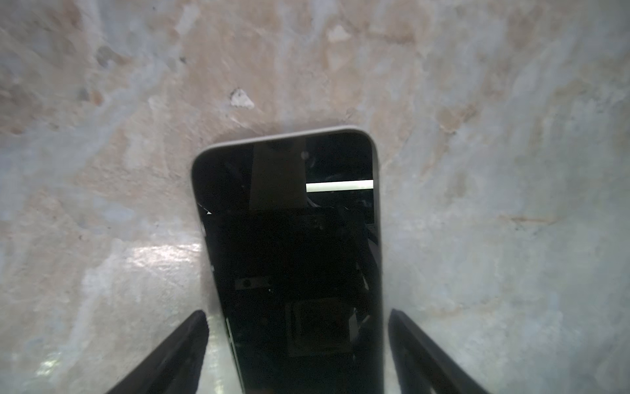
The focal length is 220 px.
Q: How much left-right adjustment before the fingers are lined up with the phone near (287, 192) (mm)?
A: left 3mm
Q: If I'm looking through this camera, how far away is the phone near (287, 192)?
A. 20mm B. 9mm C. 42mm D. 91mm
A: D
